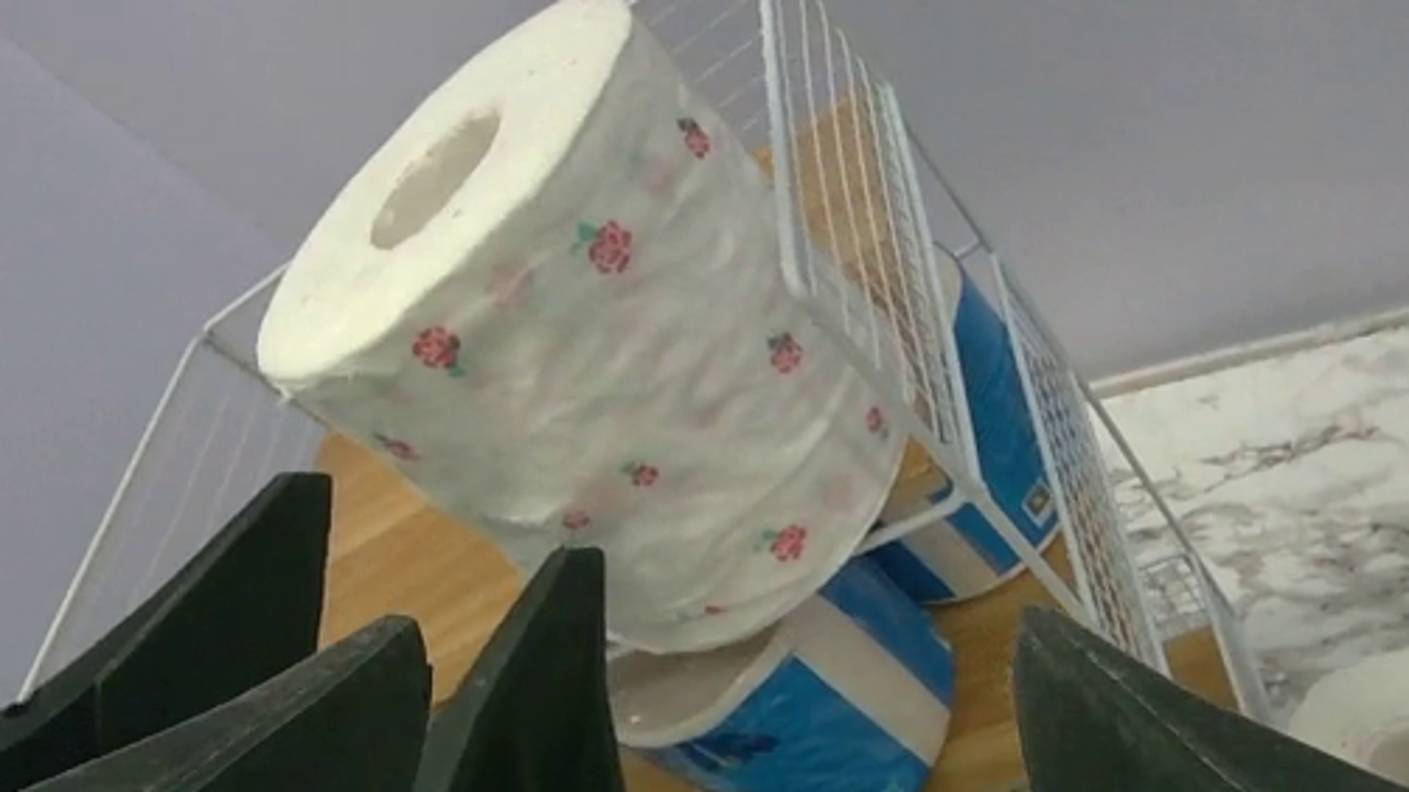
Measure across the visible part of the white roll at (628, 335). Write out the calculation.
Real span ≈ 9.6 cm
Opposite edges: (467, 517), (766, 181)
Span in pixels = √((766 − 467)² + (517 − 181)²) = 450 px
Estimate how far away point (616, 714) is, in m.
0.369
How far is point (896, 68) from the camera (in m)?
0.627
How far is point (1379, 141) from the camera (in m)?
0.603
